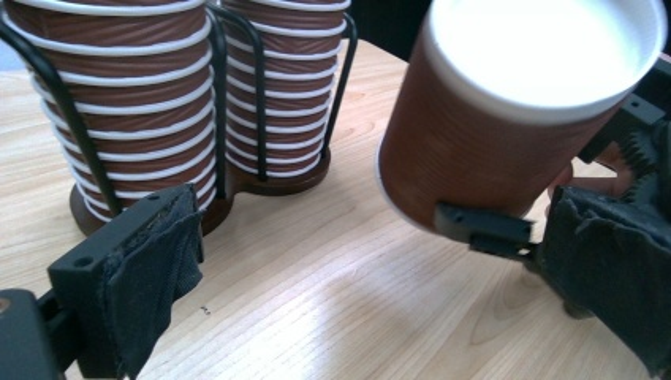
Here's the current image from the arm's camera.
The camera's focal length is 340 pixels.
The z-distance from the camera to the cup at <507, 119> is 11.4 centimeters.
The z-distance from the camera to the point at <217, 276> is 21.3 centimeters.
The z-distance from the camera to the point at <269, 265> is 22.6 centimeters.
The z-distance from the camera to the point at <420, 95> is 13.2 centimeters.
The z-distance from the camera to the point at <277, 274> is 22.1 centimeters.
The z-distance from the camera to the point at <472, 271> is 25.1 centimeters.
As the crow flies, the point at <420, 95> to the cup at <507, 119> is 3.3 centimeters.
Between the point at <249, 87> and the point at <124, 18>, the lens is nearest to the point at <124, 18>.
